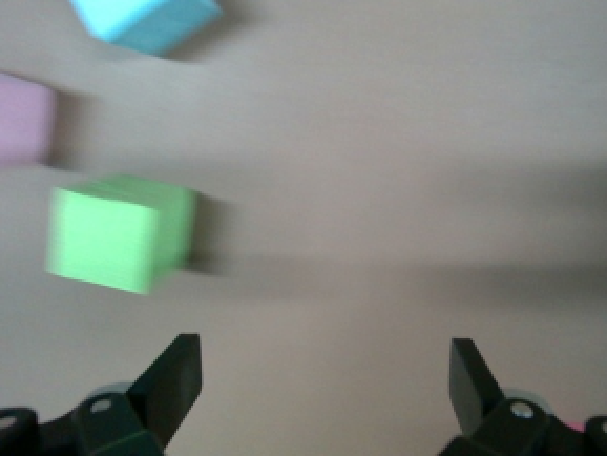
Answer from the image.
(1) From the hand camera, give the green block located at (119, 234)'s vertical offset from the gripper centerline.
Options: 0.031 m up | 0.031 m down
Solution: 0.031 m up
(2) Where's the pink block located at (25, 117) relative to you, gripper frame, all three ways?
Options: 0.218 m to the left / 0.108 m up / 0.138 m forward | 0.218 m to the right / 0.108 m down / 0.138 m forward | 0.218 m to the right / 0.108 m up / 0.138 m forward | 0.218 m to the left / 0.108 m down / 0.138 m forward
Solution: 0.218 m to the left / 0.108 m up / 0.138 m forward
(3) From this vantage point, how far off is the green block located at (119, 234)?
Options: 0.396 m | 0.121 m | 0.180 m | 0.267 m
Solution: 0.267 m
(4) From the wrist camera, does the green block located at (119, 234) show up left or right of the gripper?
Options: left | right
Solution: left
